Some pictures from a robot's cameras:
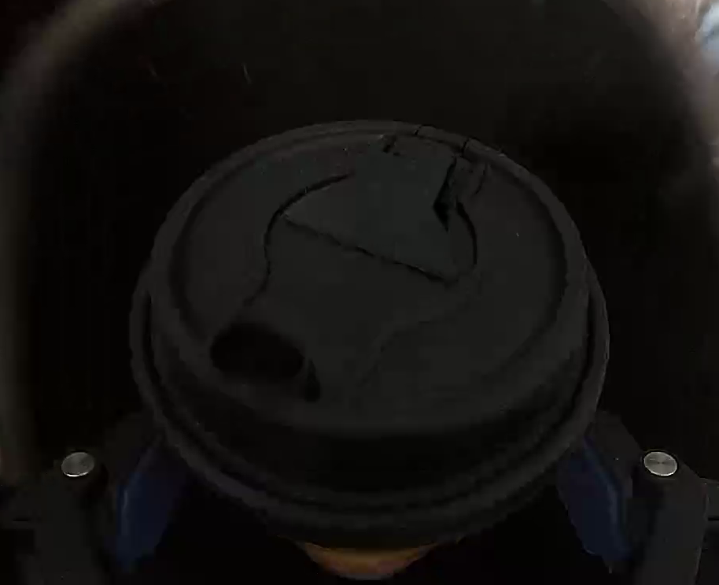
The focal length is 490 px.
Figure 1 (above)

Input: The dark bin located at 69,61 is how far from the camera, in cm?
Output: 11.2 centimetres
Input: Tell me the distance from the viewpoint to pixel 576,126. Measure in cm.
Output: 15.0 centimetres
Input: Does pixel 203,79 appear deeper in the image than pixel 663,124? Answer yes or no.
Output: yes
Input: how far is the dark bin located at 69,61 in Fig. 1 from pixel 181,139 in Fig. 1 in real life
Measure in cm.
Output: 5.5 centimetres
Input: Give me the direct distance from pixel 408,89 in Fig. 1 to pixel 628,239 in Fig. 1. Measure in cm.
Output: 9.7 centimetres
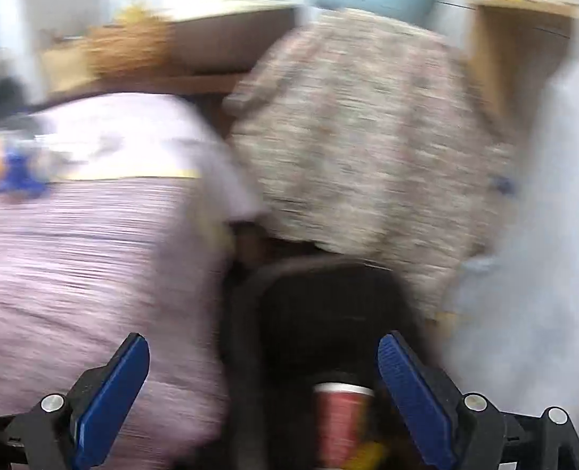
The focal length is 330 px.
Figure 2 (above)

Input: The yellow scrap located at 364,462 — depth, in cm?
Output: 40.6 centimetres
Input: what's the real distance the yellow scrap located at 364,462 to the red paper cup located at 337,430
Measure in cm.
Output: 7.1 centimetres
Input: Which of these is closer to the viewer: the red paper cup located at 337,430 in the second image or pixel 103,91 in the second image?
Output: the red paper cup located at 337,430 in the second image
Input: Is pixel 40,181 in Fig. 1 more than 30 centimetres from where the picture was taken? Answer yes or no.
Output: no
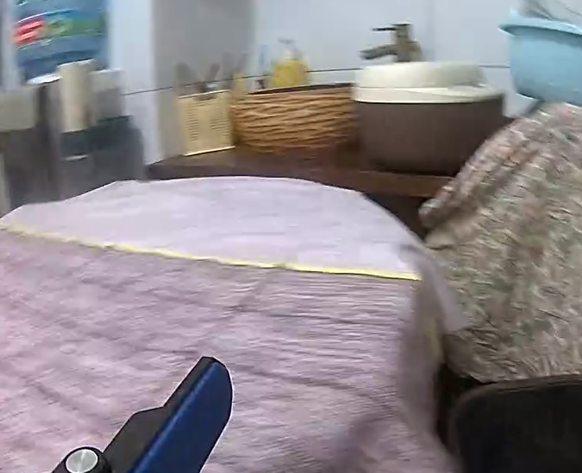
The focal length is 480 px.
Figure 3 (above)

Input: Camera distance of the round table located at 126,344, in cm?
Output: 36.6 centimetres
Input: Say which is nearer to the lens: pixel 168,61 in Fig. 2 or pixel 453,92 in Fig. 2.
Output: pixel 453,92 in Fig. 2
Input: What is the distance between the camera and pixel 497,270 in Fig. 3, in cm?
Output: 72.1 centimetres
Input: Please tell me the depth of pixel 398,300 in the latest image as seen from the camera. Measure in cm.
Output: 38.0 centimetres
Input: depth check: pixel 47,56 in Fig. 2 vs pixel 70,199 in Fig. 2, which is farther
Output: pixel 47,56 in Fig. 2
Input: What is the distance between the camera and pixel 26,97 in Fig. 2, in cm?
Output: 77.5 centimetres
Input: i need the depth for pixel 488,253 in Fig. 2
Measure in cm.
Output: 64.3 centimetres
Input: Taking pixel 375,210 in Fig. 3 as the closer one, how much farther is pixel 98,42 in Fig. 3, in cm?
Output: 59.9 centimetres
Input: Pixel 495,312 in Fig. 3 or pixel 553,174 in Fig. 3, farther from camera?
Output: pixel 495,312 in Fig. 3
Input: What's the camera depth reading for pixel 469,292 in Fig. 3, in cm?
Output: 75.6 centimetres
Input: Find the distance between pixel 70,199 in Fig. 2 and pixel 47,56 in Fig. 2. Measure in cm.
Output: 92.0 centimetres
